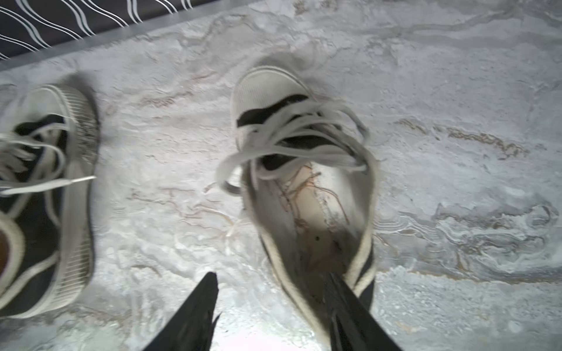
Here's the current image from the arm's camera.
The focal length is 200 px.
Query: Sideways distance, fingertips to the shoe at pixel column 49, row 148, in centimetres?
Result: Around 27.0 cm to the left.
